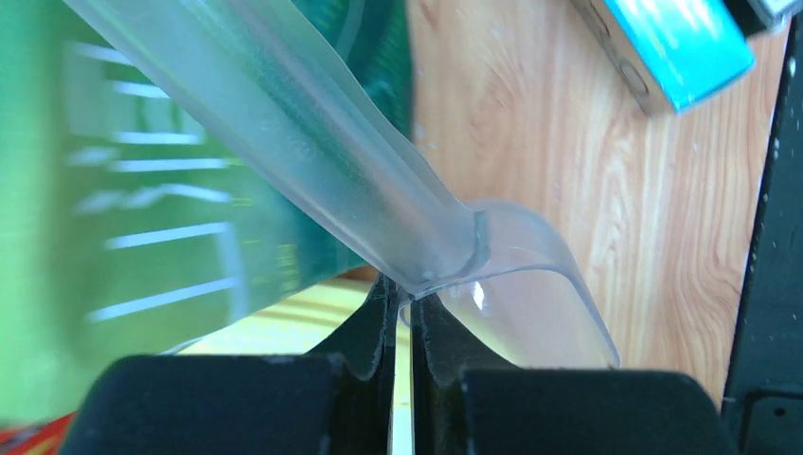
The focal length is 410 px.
How does the translucent scoop at (361, 168) compare with the box at (673, 43) in distance from the camera? Answer closer or farther. -> closer
Is the box at (673, 43) to the left of the fingers? -> no
Compared to the box at (673, 43), does the translucent scoop at (361, 168) lie to the left or the right in this wrist-camera image? -> left
In the wrist camera image, which vertical direction is the box at (673, 43) from the translucent scoop at (361, 168)? Reply with down or up. -> up
